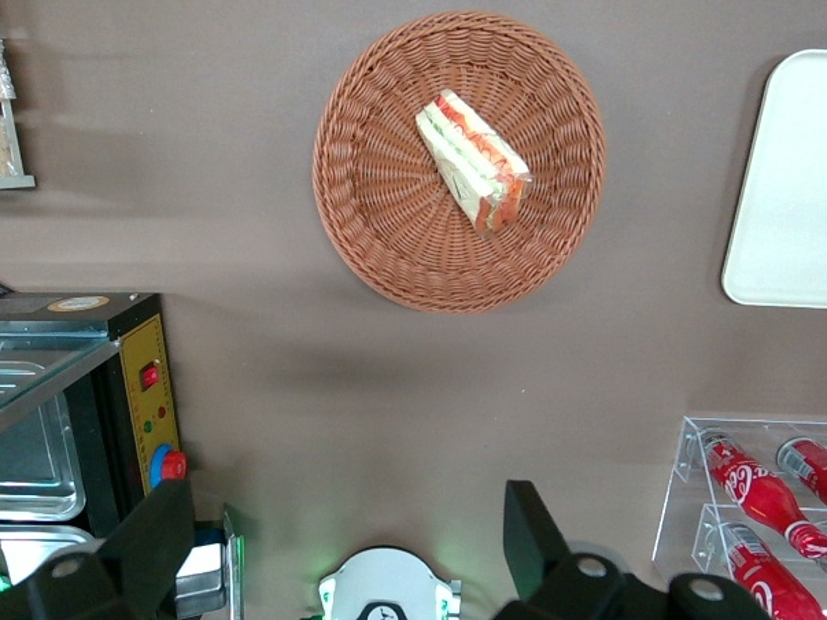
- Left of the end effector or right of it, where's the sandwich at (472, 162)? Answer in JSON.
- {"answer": "right"}
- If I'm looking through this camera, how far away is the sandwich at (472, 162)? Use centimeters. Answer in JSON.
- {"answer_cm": 48.4}
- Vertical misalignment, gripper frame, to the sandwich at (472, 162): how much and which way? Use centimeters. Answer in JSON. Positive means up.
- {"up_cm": 13.8}
